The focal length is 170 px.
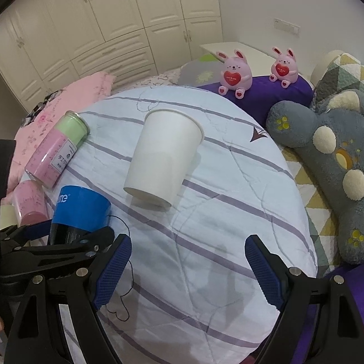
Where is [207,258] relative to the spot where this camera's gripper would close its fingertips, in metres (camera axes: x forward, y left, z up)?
(0.024, -0.019, -0.028)

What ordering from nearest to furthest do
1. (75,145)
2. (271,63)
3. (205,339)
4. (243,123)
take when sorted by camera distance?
(205,339), (243,123), (75,145), (271,63)

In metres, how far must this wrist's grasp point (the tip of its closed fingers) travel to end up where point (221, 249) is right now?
0.05

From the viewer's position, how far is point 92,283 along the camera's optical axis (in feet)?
0.21

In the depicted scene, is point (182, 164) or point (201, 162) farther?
point (201, 162)

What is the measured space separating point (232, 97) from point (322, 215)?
0.50m

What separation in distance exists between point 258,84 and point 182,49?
1.44 metres

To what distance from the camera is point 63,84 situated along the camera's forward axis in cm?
129.0

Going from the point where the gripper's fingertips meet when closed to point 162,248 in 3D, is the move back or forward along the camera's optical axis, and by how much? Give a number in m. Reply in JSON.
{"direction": "forward", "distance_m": 0.037}

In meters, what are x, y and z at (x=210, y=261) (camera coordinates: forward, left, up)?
(0.149, -0.027, -0.074)

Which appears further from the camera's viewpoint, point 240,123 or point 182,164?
point 240,123

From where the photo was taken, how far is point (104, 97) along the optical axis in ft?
3.06

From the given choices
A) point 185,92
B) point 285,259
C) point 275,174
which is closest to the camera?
point 285,259

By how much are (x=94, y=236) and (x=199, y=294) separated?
0.11 meters

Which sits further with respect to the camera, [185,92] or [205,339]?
[185,92]

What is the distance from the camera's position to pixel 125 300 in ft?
0.46

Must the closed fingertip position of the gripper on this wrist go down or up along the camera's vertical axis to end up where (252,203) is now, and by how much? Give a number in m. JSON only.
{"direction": "up", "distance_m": 0.022}

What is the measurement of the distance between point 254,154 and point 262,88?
18.49 inches

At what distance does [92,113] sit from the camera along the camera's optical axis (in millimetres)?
334

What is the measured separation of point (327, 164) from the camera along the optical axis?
0.40 metres

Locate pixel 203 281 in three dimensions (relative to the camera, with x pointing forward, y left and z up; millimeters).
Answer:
(140, -20, -92)

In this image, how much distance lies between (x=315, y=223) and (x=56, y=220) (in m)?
0.63

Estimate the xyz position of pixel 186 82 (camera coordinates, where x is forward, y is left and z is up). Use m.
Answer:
(0.966, -0.023, 0.628)

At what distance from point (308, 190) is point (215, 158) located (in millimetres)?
485

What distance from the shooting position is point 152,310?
0.13m

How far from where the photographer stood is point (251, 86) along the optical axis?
0.50 metres

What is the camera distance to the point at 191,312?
12.6 centimetres
